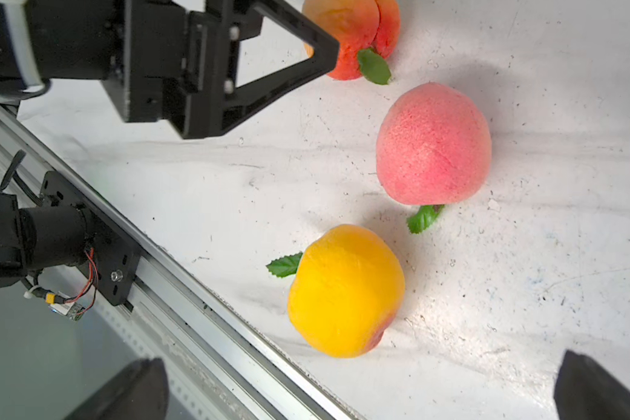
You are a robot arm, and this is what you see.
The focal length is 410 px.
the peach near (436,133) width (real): 6.7 centimetres
